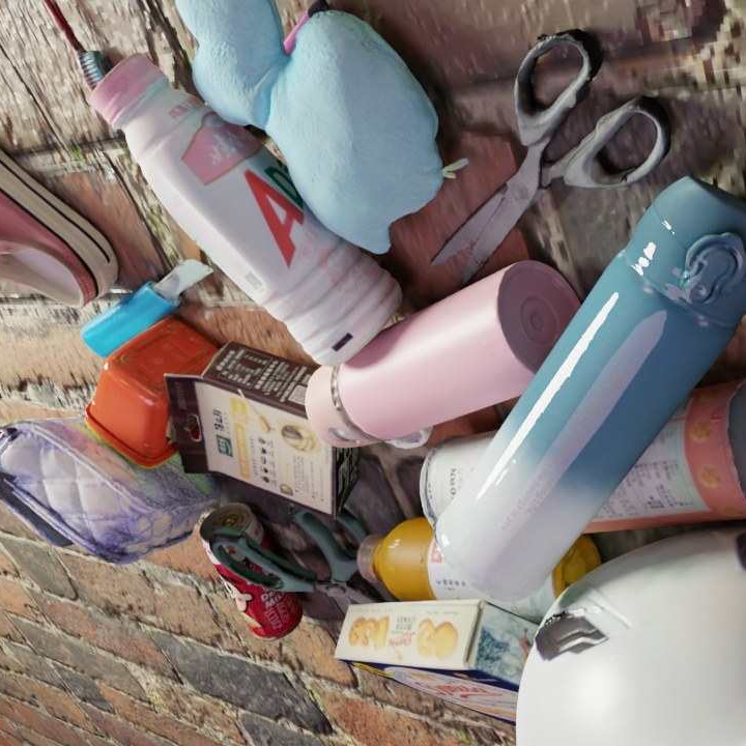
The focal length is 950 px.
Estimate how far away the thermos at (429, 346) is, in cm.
55.8
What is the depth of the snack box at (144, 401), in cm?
71.6
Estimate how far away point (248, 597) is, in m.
0.848
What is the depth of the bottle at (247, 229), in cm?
53.6
